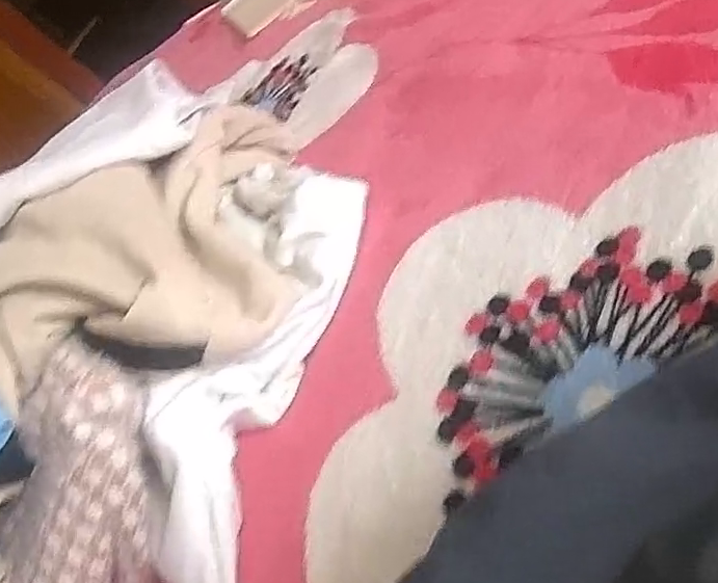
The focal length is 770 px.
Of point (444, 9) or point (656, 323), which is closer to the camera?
point (656, 323)

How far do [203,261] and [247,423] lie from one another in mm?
77

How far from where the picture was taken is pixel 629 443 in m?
0.20

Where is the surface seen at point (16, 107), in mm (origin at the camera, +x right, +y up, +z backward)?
(-1069, 611, -2202)

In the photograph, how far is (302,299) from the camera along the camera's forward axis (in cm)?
36.1

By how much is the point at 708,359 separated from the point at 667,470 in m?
0.03

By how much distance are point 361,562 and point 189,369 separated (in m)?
0.11

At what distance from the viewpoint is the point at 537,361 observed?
0.890 feet

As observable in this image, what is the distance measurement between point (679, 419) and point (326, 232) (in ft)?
0.69

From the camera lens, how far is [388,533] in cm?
27.3

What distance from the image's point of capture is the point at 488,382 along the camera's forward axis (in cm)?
28.0

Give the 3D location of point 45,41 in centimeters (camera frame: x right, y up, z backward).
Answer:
(-106.8, 87.5, -236.8)

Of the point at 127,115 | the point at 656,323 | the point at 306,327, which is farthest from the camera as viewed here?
the point at 127,115

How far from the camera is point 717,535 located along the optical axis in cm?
17.4

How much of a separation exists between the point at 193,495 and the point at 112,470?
36 mm

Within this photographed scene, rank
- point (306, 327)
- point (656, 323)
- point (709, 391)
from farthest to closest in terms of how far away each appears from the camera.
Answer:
point (306, 327), point (656, 323), point (709, 391)

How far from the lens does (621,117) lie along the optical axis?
0.32 m

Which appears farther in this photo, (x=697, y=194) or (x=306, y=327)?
(x=306, y=327)

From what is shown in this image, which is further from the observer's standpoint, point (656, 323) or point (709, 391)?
point (656, 323)

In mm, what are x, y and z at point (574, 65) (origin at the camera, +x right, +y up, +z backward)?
(99, 114, -361)

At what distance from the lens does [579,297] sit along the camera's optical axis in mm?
275

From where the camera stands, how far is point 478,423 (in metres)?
0.27

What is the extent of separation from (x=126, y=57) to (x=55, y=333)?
89.85 inches
